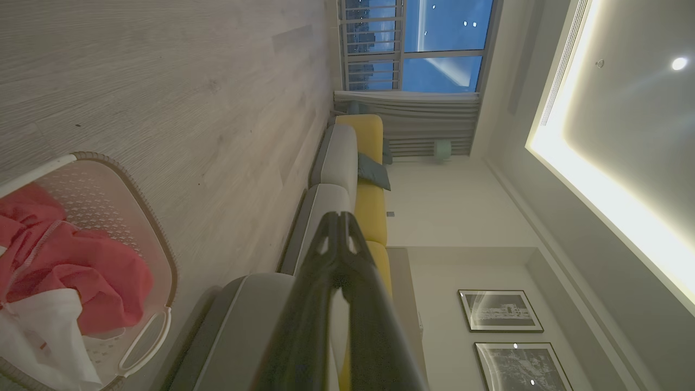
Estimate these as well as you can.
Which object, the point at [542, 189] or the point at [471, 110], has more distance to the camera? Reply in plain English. Farther: the point at [471, 110]
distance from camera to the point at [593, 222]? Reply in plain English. About 2.55 meters.
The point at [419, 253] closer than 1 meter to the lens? No
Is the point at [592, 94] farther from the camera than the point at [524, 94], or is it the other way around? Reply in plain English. The point at [524, 94] is further away.
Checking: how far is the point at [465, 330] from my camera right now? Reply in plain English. It's 2.43 meters away.
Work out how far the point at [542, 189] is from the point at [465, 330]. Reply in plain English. 2.05 meters or so.
